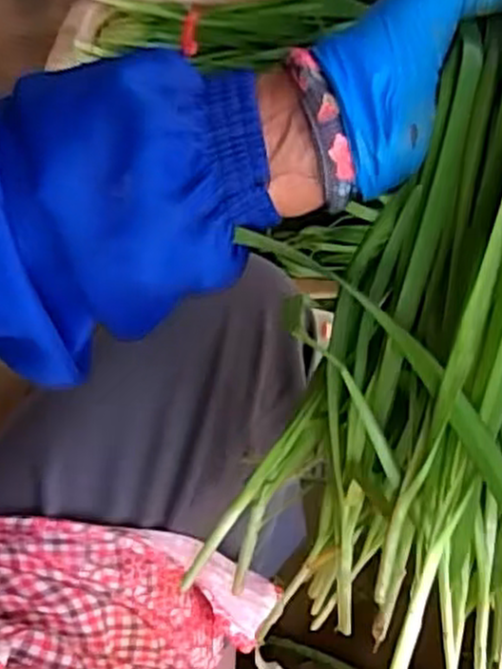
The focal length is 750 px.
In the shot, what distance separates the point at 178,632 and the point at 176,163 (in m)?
0.298

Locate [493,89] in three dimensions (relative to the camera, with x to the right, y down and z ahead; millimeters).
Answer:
(96, -93, 308)

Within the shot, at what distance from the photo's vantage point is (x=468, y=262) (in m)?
0.290

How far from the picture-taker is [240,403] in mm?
503

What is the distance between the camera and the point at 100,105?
0.303 m

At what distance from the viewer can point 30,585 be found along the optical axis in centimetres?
40.7

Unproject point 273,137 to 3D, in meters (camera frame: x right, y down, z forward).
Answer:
(0.010, -0.074, 0.312)

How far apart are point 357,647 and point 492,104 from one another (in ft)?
2.045

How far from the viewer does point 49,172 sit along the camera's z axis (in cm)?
30.1

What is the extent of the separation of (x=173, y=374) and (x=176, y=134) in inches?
9.33

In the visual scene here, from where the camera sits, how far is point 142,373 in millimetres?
515

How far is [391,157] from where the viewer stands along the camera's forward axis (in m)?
0.306

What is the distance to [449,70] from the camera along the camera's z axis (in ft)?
1.041

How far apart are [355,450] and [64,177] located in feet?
0.520

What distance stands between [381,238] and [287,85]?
0.068 m

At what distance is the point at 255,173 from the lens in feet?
1.003

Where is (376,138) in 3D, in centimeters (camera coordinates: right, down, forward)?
(4.9, -7.2, 30.0)
